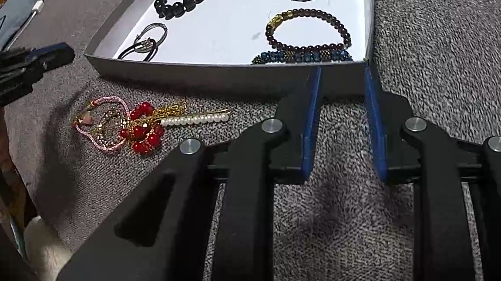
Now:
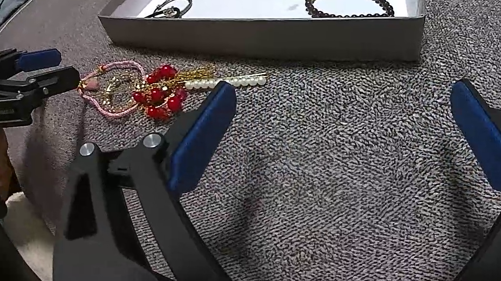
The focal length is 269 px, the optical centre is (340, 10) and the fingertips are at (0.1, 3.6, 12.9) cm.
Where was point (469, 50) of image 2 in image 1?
[424, 83]
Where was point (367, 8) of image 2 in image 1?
[325, 35]
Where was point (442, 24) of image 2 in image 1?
[400, 52]
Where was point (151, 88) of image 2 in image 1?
[134, 125]
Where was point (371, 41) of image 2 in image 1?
[318, 82]
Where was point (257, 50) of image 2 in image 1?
[219, 88]
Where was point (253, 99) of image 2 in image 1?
[218, 135]
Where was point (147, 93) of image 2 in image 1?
[130, 130]
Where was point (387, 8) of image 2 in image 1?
[344, 36]
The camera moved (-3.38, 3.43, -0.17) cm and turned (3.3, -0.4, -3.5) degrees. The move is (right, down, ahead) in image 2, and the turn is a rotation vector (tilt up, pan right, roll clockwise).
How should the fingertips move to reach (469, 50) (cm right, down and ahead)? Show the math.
Match in image 1: (424, 83)
Lens distortion: noticeable, but triangulation still works here
Without the rotation = (424, 83) rotated by (-3.3, 0.4, 3.5) degrees = (422, 105)
Shift in y = 105 - 50 = 55 px
Pixels from centre = 105 - 10 = 95 px
Depth = (focal length * move down - pixels from centre * move ahead) / shift = (269 * 3.43 - 95 * (-0.17)) / 55 = (922.67 - (-16.15)) / 55 = 938.82 / 55 = 17.1 cm
Right of the camera: about 9.0 cm
Down from the camera: about 2.8 cm
From the fingertips = (right, down, depth) - fingertips = (9.0, 2.8, 17.1) - (0.1, 3.6, 12.9) = (8.9, -0.8, 4.2) cm
If I closed now, would that point be between the fingertips? no
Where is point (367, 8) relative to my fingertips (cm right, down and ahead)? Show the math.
Match in image 1: (325, 35)
Lens distortion: small
Without the rotation = (325, 35) rotated by (-3.3, 0.4, 3.5) degrees = (325, 50)
Shift in x = 325 - 367 = -42 px
Pixels from centre = 325 - 340 = -15 px
Depth = (focal length * move right - pixels from centre * move ahead) / shift = (269 * (-3.38) - (-15) * (-0.17)) / (-42) = (-909.22 - 2.55) / (-42) = -911.77 / (-42) = 21.7 cm
Right of the camera = (x - centre x) * depth / focal length = (367 - 340) * 21.7 / 269 = 2.2 cm
Down from the camera = (y - centre y) * depth / focal length = (8 - 10) * 21.7 / 269 = -0.2 cm
From the fingertips = (right, down, depth) - fingertips = (2.2, -0.2, 21.7) - (0.1, 3.6, 12.9) = (2.1, -3.8, 8.8) cm
If I closed now, would that point be between the fingertips? no
